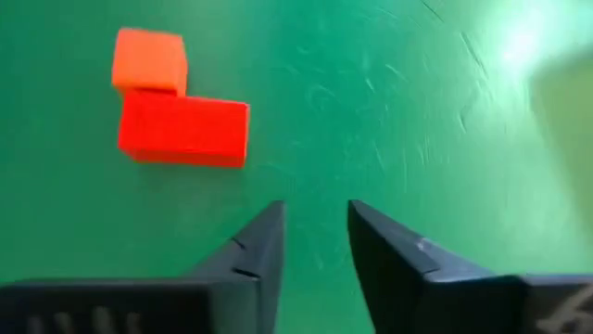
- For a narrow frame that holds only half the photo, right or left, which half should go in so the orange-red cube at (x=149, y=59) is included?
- Left
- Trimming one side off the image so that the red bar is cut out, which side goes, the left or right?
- Left
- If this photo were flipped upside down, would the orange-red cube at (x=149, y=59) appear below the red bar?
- Yes
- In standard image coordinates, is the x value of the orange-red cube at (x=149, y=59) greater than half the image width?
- No
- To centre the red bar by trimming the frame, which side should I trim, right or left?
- Right
